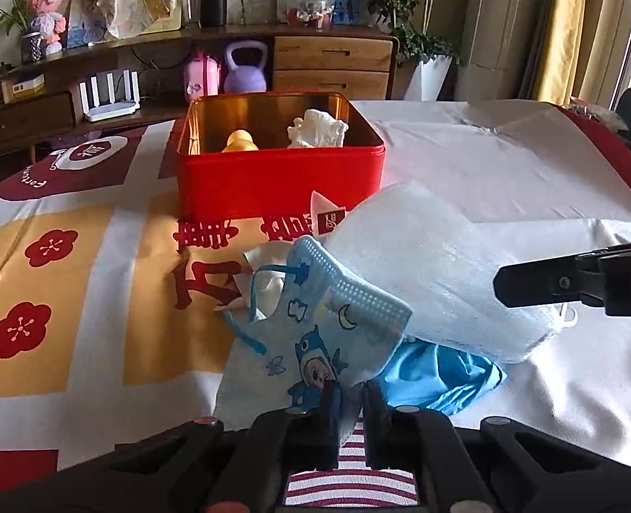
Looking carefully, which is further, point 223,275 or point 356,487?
point 223,275

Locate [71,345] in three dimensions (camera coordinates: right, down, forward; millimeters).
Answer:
(-161, 54, 234)

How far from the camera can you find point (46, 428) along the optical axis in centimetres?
18.5

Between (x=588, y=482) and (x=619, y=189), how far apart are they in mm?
564

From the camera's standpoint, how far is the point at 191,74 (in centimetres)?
150.4

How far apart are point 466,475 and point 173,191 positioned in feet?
1.264

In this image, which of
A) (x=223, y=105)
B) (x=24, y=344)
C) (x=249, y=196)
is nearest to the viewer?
(x=24, y=344)

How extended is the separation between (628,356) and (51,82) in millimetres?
1977

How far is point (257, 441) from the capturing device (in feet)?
0.264

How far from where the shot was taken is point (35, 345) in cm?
23.1

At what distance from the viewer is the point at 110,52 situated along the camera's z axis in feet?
4.749

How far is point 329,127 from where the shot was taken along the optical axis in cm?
36.3

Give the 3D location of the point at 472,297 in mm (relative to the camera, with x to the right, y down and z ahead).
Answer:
(64, 16, 162)

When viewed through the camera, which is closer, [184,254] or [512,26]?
[184,254]

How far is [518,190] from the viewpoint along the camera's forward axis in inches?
17.31

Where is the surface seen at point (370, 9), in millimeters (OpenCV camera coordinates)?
(227, -1142, 1654)

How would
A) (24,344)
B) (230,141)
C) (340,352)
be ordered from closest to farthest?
(340,352)
(24,344)
(230,141)

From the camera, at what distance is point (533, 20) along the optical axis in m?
1.448

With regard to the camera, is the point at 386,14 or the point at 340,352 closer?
the point at 340,352

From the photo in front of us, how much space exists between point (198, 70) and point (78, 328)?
151.0 cm

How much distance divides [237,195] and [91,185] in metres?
0.192

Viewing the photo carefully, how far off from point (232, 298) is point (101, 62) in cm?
169.1

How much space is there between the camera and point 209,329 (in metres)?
0.251
